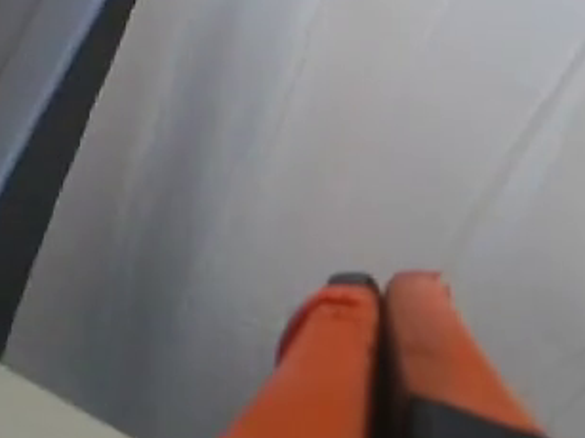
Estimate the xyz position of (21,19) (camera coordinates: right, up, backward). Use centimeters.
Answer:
(-29.2, 21.6, -102.9)

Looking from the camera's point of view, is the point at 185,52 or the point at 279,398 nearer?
the point at 279,398

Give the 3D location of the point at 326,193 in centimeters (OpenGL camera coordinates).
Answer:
(3.0, 2.2, -82.1)

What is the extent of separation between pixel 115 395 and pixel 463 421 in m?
0.85

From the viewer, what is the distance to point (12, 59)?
1043 millimetres

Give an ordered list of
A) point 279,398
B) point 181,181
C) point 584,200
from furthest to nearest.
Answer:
point 181,181, point 584,200, point 279,398

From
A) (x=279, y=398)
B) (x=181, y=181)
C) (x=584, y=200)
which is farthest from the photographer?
(x=181, y=181)

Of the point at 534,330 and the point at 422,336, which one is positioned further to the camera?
the point at 534,330

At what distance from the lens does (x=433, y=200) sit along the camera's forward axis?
800 mm

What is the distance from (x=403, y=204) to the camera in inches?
31.79

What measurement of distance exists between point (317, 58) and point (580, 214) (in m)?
0.26

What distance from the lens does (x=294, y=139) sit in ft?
2.68

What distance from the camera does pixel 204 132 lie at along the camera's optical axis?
837 mm

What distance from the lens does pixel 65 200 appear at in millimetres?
885

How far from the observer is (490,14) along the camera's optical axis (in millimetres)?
753

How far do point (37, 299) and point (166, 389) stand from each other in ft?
0.48

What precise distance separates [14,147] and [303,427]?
3.375ft

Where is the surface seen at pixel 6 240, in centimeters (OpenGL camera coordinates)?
(-31.3, -2.1, -108.5)

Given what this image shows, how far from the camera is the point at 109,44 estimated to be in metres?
1.01

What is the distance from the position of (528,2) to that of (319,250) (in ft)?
0.92

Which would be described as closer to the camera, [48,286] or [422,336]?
[422,336]

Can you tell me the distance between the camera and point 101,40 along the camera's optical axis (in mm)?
1015

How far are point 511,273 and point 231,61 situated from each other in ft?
0.99
